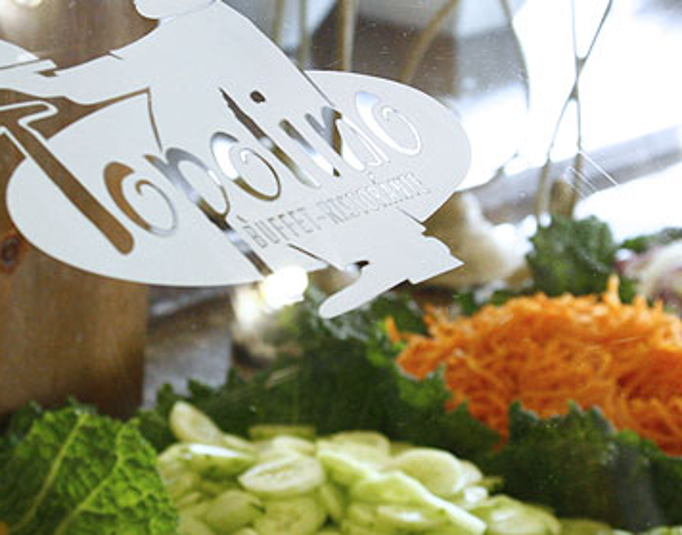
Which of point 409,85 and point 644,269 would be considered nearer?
point 409,85

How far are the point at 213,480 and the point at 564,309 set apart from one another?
321mm

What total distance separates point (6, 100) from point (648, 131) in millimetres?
507

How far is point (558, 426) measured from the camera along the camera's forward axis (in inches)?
44.5

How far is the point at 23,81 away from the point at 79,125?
0.15ft

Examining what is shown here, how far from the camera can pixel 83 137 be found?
909 mm

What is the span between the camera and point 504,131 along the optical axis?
3.42 ft

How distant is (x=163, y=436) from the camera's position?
1.11 metres

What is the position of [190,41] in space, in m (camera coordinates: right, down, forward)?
(-0.09, -0.14, 0.93)

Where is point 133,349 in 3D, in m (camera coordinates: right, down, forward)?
(-0.15, 0.06, 1.09)

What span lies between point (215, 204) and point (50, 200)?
107 mm

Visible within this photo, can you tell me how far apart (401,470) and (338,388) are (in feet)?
0.27

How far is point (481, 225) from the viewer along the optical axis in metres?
1.07

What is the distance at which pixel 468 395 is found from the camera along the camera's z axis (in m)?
1.22

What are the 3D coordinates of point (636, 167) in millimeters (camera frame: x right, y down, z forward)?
(228, -77, 1140)

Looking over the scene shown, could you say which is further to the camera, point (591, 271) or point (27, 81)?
point (591, 271)

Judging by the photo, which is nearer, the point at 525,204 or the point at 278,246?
the point at 278,246

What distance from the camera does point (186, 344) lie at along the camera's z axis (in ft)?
3.41

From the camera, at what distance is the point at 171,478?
1.07 metres

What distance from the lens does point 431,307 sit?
3.64ft

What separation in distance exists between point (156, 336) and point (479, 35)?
31 centimetres
